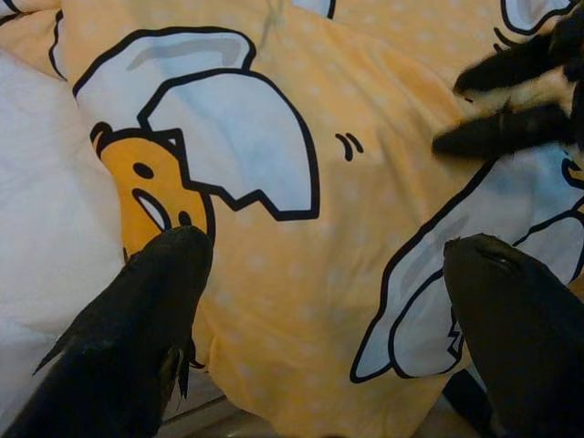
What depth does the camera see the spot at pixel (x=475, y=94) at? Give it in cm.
approximately 28.6 centimetres
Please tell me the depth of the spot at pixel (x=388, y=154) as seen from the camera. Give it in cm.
approximately 25.5 centimetres
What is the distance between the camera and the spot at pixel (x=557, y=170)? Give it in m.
approximately 0.277 metres
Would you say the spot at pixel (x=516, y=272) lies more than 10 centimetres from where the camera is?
no
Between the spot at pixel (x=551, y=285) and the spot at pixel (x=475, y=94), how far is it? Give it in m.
approximately 0.258 metres
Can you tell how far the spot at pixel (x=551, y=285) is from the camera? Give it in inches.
approximately 2.8 inches
